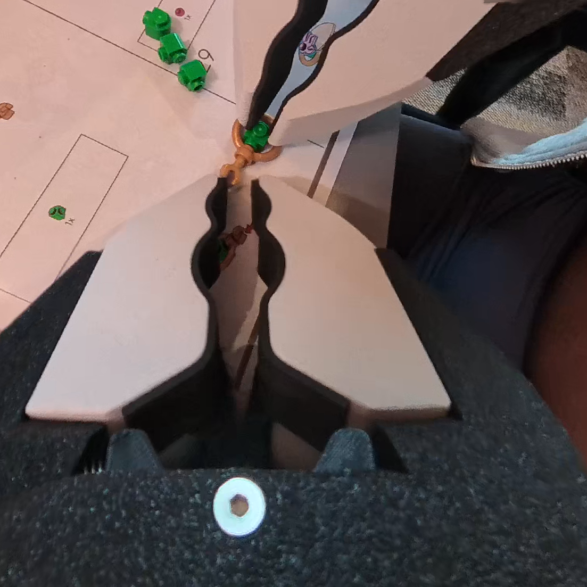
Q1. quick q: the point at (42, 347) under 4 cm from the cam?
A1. No

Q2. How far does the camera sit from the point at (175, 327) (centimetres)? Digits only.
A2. 8

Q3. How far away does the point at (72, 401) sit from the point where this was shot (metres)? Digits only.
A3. 0.07

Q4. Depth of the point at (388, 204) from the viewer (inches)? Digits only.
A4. 6

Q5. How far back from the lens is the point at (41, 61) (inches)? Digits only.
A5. 5

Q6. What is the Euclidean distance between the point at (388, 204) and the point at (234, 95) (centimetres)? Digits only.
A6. 7

